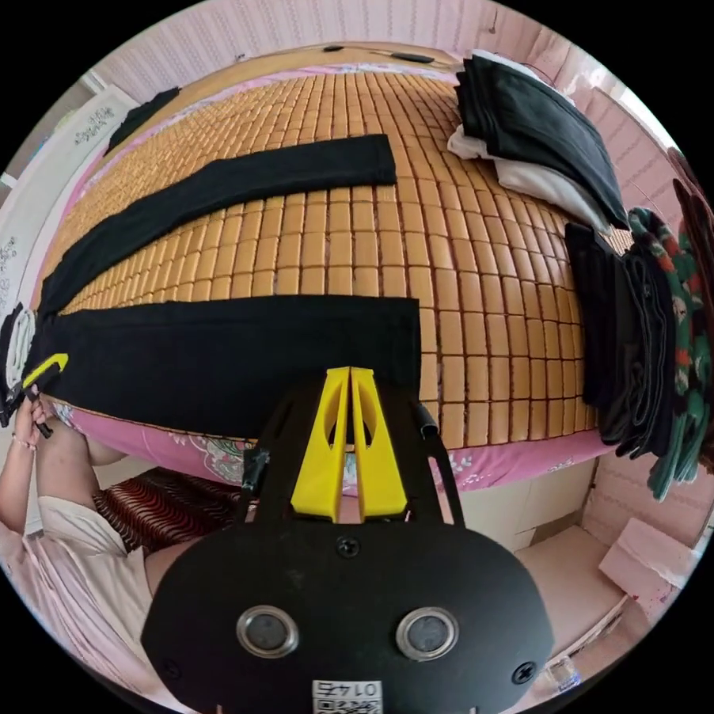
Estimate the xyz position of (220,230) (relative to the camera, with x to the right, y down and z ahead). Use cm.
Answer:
(-14.3, -13.7, 18.9)

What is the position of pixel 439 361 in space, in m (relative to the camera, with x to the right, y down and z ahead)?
(0.066, 0.003, 0.172)

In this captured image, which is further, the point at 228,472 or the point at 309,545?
the point at 228,472

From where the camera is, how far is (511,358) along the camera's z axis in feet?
0.551

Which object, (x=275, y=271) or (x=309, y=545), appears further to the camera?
(x=275, y=271)

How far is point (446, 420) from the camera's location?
16.3 cm

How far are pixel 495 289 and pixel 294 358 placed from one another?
18.5cm

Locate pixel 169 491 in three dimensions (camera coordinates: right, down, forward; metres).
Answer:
(-0.401, 0.278, 0.310)

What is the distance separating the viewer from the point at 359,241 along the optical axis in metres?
0.182

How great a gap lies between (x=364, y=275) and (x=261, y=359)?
10.8 centimetres

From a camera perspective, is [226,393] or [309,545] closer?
[309,545]

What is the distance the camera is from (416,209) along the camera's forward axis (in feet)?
0.610

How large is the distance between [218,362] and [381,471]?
0.542ft

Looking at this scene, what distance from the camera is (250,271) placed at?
0.594ft

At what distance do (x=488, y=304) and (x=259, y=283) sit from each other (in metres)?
0.202

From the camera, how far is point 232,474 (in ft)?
0.573

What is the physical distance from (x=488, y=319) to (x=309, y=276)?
157mm

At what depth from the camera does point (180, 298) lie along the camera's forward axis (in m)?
0.180

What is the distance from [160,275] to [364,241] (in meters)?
0.232

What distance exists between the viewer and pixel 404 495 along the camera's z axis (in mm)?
58

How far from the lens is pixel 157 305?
0.175 m
